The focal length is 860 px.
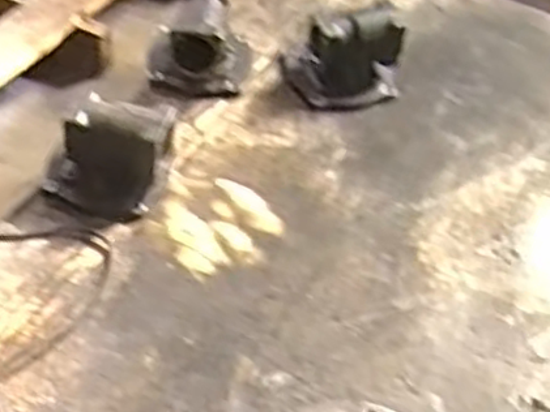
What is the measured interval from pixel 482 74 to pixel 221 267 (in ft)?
2.029

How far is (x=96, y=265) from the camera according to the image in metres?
1.012

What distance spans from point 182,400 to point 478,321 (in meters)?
0.371

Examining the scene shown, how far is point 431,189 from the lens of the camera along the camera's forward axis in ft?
3.888

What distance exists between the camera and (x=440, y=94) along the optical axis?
134.4cm

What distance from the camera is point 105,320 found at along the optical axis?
3.142ft

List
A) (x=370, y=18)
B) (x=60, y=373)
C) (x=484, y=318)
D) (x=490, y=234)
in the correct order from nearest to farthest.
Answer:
(x=60, y=373)
(x=484, y=318)
(x=490, y=234)
(x=370, y=18)

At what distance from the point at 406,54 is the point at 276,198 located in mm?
405

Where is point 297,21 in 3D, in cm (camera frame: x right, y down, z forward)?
(3.7, -31.1, 145.3)

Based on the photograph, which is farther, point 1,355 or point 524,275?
point 524,275

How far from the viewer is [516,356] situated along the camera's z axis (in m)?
0.996

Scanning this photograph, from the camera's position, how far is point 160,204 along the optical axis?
1098 mm

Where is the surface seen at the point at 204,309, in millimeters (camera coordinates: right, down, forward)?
(-82, 120, 986)

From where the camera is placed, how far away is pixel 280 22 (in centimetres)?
144.2

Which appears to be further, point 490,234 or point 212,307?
point 490,234

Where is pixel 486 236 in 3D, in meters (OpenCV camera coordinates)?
(0.277, 0.040, 1.137)

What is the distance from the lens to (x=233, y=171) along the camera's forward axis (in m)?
1.159

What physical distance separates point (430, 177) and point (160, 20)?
0.648 metres

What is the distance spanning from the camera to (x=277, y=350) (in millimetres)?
964

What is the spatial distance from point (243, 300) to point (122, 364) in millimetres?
164

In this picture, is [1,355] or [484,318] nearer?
[1,355]

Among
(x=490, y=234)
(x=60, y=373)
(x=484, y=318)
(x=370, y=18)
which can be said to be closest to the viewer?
(x=60, y=373)

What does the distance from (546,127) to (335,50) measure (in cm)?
34.9
